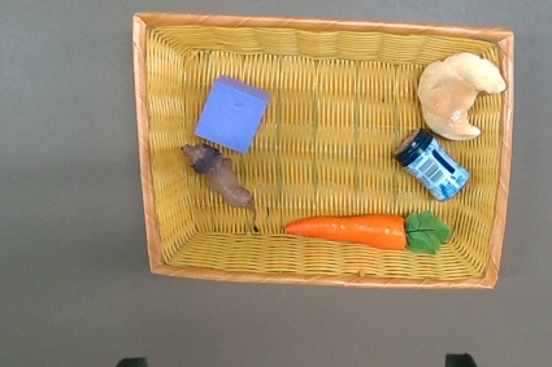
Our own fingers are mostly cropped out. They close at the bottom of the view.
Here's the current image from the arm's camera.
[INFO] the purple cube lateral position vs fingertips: left by 8.7 cm
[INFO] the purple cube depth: 52.3 cm
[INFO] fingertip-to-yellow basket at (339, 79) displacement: right by 2.3 cm; up by 12.5 cm; forward by 42.9 cm
